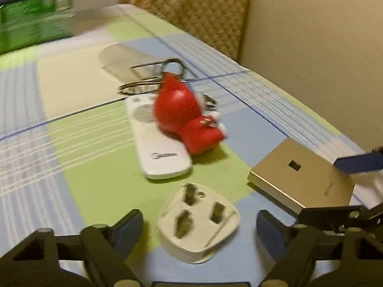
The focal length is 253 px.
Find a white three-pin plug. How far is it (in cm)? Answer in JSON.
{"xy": [199, 230], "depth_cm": 13.8}
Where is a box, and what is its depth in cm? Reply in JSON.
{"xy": [302, 175], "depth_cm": 21.0}
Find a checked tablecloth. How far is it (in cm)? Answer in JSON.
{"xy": [38, 155], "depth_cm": 19.7}
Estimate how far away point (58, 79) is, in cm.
28.9
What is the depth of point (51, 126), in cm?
22.6
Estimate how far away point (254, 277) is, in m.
0.154
